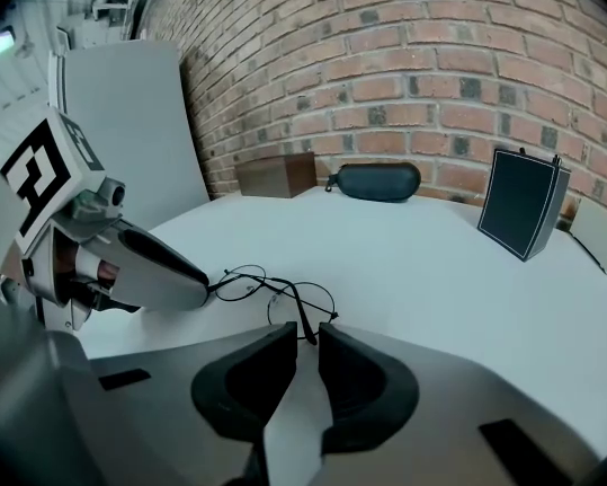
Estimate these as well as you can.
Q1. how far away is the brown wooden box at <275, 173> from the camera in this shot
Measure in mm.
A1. 379 mm

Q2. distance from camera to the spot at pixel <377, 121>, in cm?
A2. 30.3 cm

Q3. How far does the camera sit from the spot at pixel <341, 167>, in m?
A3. 0.333 m

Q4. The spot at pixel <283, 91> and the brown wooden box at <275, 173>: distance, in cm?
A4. 25.2 cm

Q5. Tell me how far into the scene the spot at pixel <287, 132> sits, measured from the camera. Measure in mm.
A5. 439 mm

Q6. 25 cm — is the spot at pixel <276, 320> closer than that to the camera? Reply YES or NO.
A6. YES

